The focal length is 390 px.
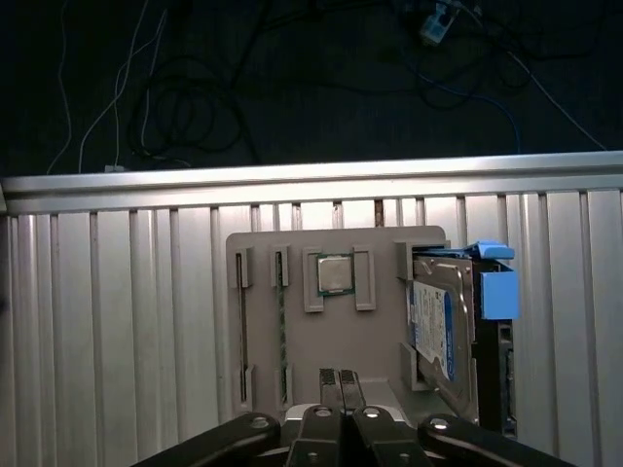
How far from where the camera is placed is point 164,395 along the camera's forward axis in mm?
371

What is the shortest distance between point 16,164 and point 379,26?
1246mm

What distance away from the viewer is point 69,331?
1.223 ft

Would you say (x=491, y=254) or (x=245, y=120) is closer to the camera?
(x=491, y=254)

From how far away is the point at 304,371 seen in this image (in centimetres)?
36.3

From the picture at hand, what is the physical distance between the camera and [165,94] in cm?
121.7

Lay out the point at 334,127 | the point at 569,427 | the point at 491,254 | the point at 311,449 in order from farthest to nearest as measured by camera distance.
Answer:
the point at 334,127 > the point at 569,427 > the point at 491,254 > the point at 311,449

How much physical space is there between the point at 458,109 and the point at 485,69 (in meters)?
0.153

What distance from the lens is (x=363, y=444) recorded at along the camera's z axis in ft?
0.308

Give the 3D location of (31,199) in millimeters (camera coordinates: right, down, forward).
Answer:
(-277, -38, 376)

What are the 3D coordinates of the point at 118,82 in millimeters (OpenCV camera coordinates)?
(-623, -505, 1229)

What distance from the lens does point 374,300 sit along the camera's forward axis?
0.353 meters

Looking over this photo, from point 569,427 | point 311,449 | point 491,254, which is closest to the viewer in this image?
point 311,449

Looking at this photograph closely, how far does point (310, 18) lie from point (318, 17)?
0.091ft

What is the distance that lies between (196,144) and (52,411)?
0.962 m

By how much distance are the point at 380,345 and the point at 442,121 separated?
1016mm

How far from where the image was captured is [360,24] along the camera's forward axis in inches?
47.04

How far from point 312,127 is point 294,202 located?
2.868 ft

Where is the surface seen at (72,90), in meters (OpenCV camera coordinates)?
(-0.776, -0.480, 1.235)

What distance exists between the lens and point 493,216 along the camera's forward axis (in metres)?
0.372

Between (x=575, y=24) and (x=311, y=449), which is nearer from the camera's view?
(x=311, y=449)

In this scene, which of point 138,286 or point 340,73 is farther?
point 340,73

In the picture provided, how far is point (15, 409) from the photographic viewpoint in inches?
14.63
